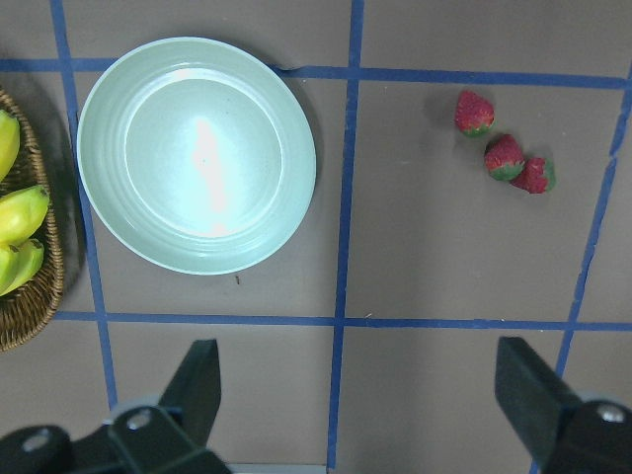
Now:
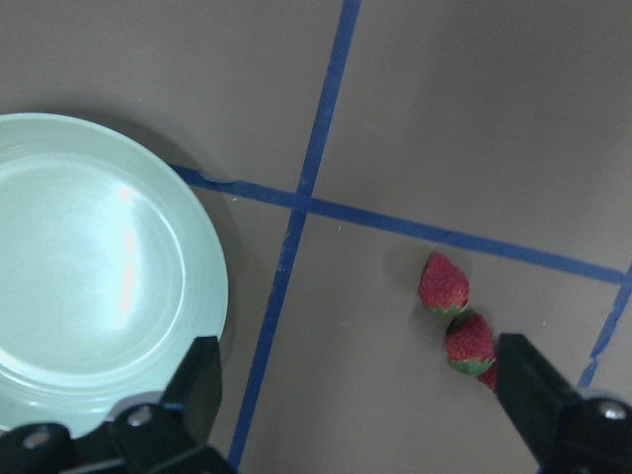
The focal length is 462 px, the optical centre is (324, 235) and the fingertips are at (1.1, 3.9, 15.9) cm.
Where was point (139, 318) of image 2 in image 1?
[255, 184]
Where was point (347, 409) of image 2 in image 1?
[418, 230]
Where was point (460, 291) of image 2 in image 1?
[486, 112]
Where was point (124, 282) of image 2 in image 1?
[240, 159]
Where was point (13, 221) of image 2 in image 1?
[158, 128]
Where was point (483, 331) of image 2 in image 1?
[512, 143]
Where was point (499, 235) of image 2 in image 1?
[512, 66]
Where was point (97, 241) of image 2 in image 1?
[216, 131]
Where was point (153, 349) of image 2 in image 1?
[269, 205]
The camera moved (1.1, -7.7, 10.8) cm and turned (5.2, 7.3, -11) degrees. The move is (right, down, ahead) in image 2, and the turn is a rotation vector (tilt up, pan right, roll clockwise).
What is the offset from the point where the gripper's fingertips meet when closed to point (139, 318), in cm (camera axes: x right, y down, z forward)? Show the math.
In image 1: (255, 184)
Lens distortion: small
Corrected for the turn = (255, 184) rotated by (-5.2, -7.3, 11) degrees = (202, 207)
Parallax in y = 207 - 318 = -111 px
Pixels from centre = 207 - 235 = -28 px
Depth = (focal length * move down - pixels from centre * move ahead) / parallax = (462 * (-7.7) - (-28) * 10.8) / (-111) = (-3557.4 - (-302.4)) / (-111) = -3255 / (-111) = 29.3 cm
Right of the camera = (x - centre x) * depth / focal length = (139 - 324) * 29.3 / 462 = -11.7 cm
Down from the camera = (y - centre y) * depth / focal length = (318 - 235) * 29.3 / 462 = 5.3 cm
From the fingertips = (right, down, depth) - fingertips = (-11.7, 5.3, 29.3) - (1.1, 3.9, 15.9) = (-12.8, 1.4, 13.4) cm
If I closed now, would that point be between the fingertips? no
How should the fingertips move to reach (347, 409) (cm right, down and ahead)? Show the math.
In image 1: (418, 230)
Lens distortion: small
Corrected for the turn = (418, 230) rotated by (-5.2, -7.3, 11) degrees = (354, 284)
Parallax in y = 284 - 409 = -125 px
Pixels from centre = 284 - 235 = 49 px
Depth = (focal length * move down - pixels from centre * move ahead) / parallax = (462 * (-7.7) - 49 * 10.8) / (-125) = (-3557.4 - 529.2) / (-125) = -4086.6 / (-125) = 32.7 cm
Right of the camera = (x - centre x) * depth / focal length = (347 - 324) * 32.7 / 462 = 1.6 cm
Down from the camera = (y - centre y) * depth / focal length = (409 - 235) * 32.7 / 462 = 12.3 cm
From the fingertips = (right, down, depth) - fingertips = (1.6, 12.3, 32.7) - (1.1, 3.9, 15.9) = (0.5, 8.4, 16.8) cm
If I closed now, would that point be between the fingertips? no
